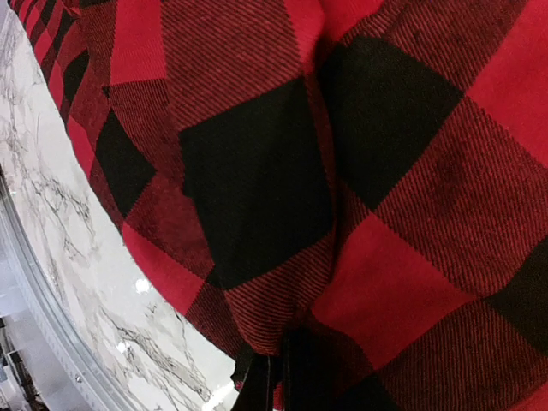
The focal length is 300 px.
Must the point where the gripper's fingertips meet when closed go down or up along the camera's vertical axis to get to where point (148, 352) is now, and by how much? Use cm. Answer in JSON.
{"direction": "down", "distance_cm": 3.4}

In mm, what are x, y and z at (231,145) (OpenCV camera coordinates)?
(-9, -15, 74)

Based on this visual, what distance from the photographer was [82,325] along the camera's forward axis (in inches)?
7.51

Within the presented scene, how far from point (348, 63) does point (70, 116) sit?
145 mm

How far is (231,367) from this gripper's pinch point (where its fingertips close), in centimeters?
3.6

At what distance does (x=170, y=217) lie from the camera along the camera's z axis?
102 millimetres

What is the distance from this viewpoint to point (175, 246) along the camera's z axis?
10.2 centimetres

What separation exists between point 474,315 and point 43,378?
596 mm

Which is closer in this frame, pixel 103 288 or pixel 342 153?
pixel 342 153

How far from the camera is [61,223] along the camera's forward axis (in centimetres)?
18.2

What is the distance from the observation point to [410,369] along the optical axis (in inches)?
2.75

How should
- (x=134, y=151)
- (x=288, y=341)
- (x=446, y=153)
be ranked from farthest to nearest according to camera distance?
(x=134, y=151)
(x=288, y=341)
(x=446, y=153)

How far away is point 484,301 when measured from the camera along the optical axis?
60 mm

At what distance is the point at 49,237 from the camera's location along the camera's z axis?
200 mm

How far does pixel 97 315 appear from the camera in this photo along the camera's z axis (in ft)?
0.565

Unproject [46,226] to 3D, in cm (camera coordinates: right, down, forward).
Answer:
(-18.6, 2.0, 20.0)

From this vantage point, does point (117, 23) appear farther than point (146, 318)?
No

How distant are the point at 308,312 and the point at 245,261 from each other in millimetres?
28

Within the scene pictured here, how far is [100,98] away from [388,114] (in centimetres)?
12.2

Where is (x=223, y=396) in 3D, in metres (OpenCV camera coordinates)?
(-0.022, 0.094, 0.123)

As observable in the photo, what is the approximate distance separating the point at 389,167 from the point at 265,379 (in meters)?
0.063

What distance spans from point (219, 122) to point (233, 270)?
4.0cm

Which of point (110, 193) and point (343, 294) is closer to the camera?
point (343, 294)

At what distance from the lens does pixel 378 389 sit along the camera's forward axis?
74mm

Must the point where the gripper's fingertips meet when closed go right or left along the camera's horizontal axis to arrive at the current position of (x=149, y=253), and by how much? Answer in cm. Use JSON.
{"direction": "left", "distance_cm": 4.7}

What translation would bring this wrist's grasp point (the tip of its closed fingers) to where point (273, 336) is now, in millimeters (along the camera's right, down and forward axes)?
(1, -12, -11)

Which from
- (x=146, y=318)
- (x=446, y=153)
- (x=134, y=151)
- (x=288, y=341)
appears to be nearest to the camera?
(x=446, y=153)
